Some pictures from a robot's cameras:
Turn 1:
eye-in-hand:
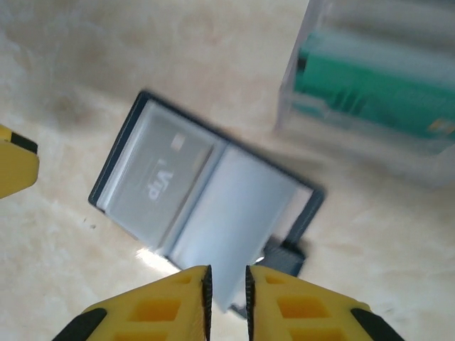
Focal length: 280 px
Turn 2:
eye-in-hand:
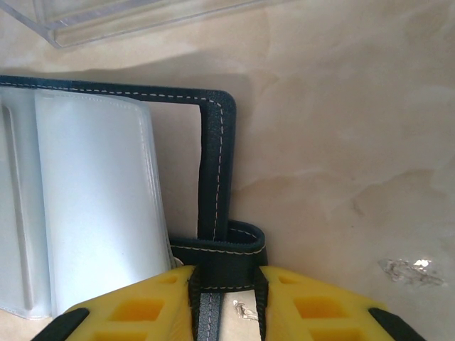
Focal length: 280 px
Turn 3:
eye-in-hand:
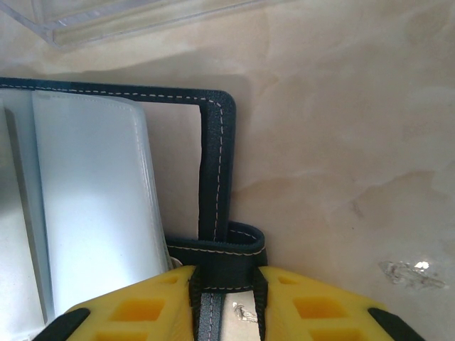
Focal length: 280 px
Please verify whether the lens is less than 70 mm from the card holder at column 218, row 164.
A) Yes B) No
B
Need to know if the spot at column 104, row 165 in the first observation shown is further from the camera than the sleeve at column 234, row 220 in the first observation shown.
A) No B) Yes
B
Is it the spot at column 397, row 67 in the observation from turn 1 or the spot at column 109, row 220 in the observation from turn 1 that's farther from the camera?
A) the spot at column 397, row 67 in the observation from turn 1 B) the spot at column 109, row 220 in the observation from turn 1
B
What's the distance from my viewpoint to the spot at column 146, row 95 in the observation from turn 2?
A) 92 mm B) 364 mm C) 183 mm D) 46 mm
A
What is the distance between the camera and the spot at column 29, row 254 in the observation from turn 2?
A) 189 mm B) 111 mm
B
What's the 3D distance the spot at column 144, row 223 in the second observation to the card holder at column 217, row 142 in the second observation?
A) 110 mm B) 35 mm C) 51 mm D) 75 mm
B
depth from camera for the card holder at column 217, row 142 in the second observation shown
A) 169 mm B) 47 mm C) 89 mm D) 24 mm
C
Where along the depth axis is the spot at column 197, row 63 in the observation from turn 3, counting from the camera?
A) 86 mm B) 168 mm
A
